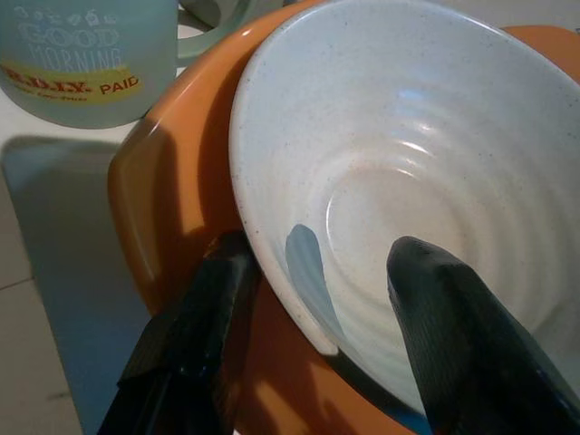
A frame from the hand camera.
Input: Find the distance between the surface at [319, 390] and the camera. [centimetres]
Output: 9.1 cm
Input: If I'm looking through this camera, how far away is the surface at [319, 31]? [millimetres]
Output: 126 mm
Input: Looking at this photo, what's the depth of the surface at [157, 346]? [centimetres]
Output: 6.2 cm
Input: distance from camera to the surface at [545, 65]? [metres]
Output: 0.145 m
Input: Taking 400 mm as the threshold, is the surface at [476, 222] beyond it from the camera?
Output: nope
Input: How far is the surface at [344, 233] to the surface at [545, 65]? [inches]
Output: 4.1 in
